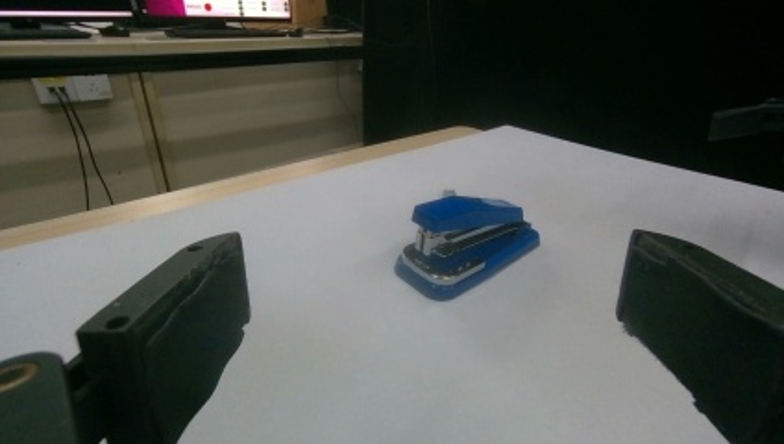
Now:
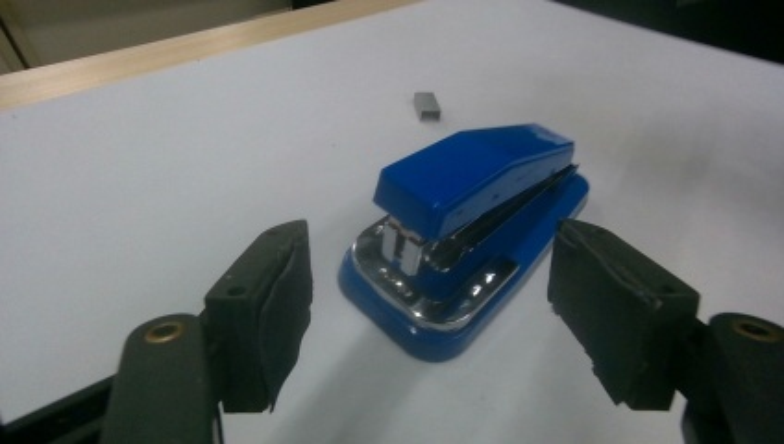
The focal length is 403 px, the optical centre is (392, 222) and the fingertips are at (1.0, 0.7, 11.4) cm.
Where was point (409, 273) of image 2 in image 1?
[426, 254]
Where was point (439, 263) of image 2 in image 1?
[441, 253]
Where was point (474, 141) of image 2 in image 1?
[459, 199]
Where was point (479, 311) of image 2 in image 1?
[464, 279]
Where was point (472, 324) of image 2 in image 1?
[459, 284]
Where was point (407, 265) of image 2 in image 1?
[426, 250]
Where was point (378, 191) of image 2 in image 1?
[413, 216]
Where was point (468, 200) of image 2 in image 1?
[451, 218]
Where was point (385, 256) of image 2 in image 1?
[417, 249]
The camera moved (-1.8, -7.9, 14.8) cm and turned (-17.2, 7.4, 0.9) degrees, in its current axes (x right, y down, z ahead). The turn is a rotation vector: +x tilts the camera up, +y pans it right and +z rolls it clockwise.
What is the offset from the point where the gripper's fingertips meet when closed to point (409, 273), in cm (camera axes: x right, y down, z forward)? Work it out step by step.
Match in image 1: (426, 254)
Lens distortion: small
Corrected for the turn = (426, 254) rotated by (17.2, -7.4, -0.9) degrees = (373, 131)
Shift in y = 131 - 273 = -142 px
Pixels from centre = 131 - 222 = -91 px
Depth = (focal length · move down - pixels from centre · move ahead) / shift = (403 · (-7.9) - (-91) · 14.8) / (-142) = (-3183.7 - (-1346.8)) / (-142) = -1836.9 / (-142) = 12.9 cm
Right of the camera = (x - centre x) · depth / focal length = (409 - 392) · 12.9 / 403 = 0.5 cm
Down from the camera = (y - centre y) · depth / focal length = (273 - 222) · 12.9 / 403 = 1.6 cm
From the fingertips = (right, down, depth) - fingertips = (0.5, 1.6, 12.9) - (1.0, 0.7, 11.4) = (-0.5, 0.9, 1.5) cm
Between the fingers? maybe
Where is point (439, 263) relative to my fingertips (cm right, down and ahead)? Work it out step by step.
Match in image 1: (441, 253)
Lens distortion: small
Corrected for the turn = (441, 253) rotated by (17.2, -7.4, -0.9) degrees = (388, 130)
Shift in y = 130 - 263 = -133 px
Pixels from centre = 130 - 222 = -92 px
Depth = (focal length · move down - pixels from centre · move ahead) / shift = (403 · (-7.9) - (-92) · 14.8) / (-133) = (-3183.7 - (-1361.6)) / (-133) = -1822.1 / (-133) = 13.7 cm
Right of the camera = (x - centre x) · depth / focal length = (439 - 392) · 13.7 / 403 = 1.6 cm
Down from the camera = (y - centre y) · depth / focal length = (263 - 222) · 13.7 / 403 = 1.4 cm
From the fingertips = (right, down, depth) - fingertips = (1.6, 1.4, 13.7) - (1.0, 0.7, 11.4) = (0.6, 0.7, 2.3) cm
Between the fingers? no
